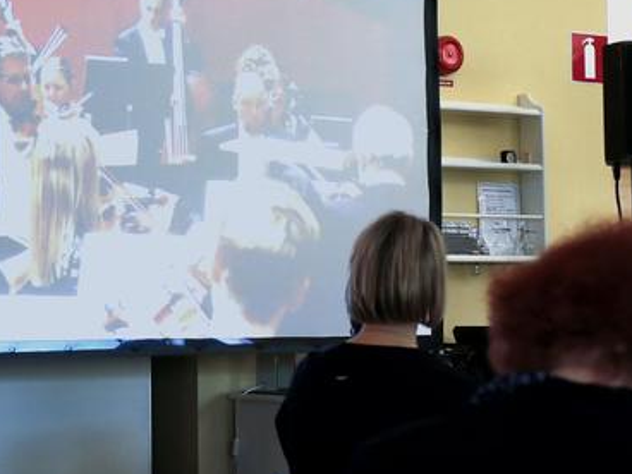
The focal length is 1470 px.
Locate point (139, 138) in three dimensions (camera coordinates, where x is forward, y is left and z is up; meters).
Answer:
(4.84, 0.58, 0.33)

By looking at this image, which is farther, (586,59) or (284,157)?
(586,59)

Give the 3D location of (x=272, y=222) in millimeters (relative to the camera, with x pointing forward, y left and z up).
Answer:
(5097, 152, 50)

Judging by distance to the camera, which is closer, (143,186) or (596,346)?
(596,346)

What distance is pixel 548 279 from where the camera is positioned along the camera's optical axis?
1652mm

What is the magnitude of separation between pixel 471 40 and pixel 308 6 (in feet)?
3.14

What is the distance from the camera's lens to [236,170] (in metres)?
5.03

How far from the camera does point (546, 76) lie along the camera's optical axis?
6.12 meters

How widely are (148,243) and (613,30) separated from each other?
16.8 feet

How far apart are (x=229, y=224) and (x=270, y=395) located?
1.96ft

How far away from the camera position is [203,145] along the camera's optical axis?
16.3ft

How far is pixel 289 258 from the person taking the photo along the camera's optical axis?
5128 mm

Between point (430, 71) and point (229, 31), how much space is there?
0.84m

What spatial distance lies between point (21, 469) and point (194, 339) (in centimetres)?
72

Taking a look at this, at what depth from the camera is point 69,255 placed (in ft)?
15.3

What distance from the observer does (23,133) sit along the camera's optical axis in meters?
4.62

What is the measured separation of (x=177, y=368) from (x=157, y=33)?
1.21 metres

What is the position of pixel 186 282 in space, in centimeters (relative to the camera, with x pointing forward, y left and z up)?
(489, 43, -15)

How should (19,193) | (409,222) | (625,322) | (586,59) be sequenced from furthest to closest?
(586,59) > (19,193) > (409,222) > (625,322)

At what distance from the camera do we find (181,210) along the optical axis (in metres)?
4.90

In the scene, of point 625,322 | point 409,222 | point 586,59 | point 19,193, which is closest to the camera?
point 625,322

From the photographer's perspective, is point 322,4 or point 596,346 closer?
point 596,346

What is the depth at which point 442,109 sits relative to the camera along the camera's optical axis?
5.79 metres
